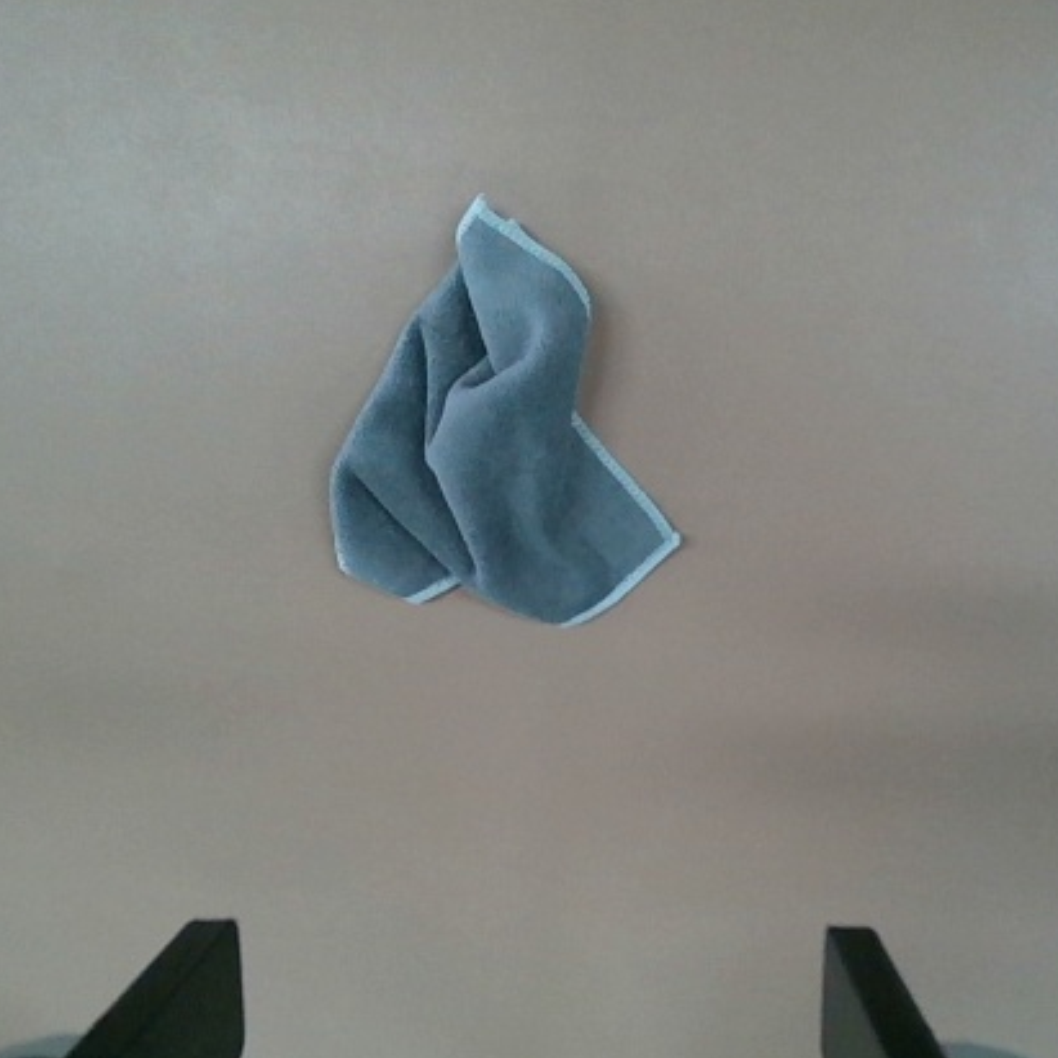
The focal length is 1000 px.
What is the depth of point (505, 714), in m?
0.58
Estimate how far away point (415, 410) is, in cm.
52.5
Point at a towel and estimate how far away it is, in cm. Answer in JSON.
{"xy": [474, 480], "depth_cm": 50.5}
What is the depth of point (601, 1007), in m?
0.62
